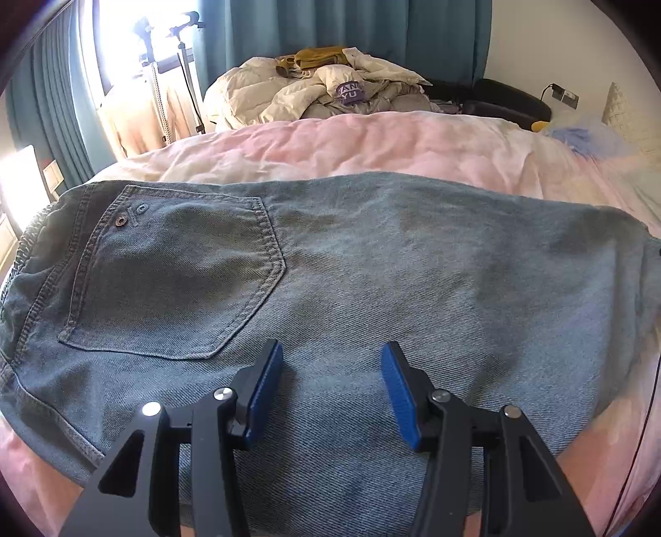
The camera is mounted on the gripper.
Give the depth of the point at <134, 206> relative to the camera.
approximately 15.7 centimeters
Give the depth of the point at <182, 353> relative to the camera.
approximately 11.4 centimeters
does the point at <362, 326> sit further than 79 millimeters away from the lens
yes
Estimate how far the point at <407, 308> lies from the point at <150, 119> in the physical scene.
approximately 124.2 centimeters
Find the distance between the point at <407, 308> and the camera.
approximately 13.3 centimeters
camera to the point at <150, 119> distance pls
approximately 71.6 centimeters
